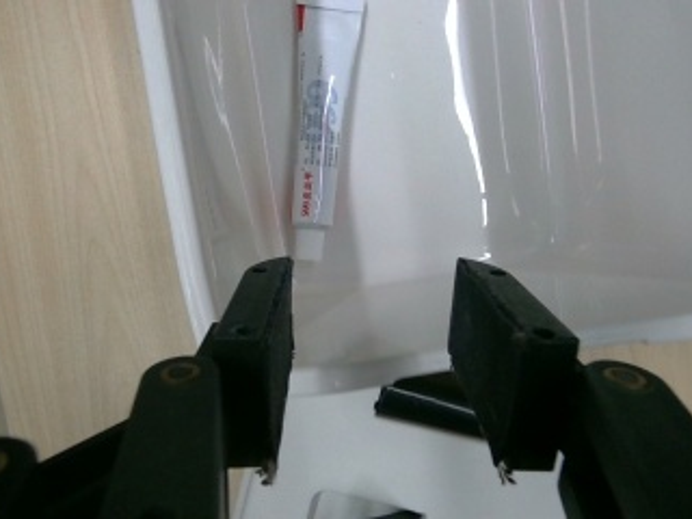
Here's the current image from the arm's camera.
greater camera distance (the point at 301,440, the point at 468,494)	The point at 468,494
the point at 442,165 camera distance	25.8 cm
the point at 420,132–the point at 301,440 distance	17.3 cm
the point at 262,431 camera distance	7.5 cm
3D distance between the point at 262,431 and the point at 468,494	24.3 cm
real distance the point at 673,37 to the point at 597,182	8.3 cm
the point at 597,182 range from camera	26.4 cm
